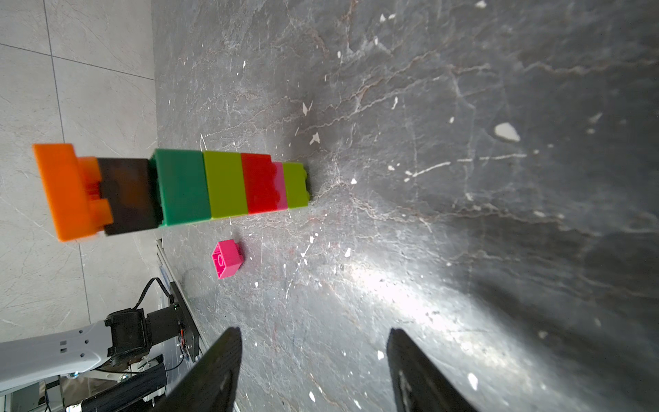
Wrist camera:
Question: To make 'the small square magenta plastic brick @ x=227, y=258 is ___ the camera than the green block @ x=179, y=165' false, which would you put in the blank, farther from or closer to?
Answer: closer to

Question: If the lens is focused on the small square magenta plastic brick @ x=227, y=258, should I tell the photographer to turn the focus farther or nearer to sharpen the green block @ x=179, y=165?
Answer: nearer

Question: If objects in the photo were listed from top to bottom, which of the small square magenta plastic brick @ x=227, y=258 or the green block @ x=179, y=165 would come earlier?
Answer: the green block

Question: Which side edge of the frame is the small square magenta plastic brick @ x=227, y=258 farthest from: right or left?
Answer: right

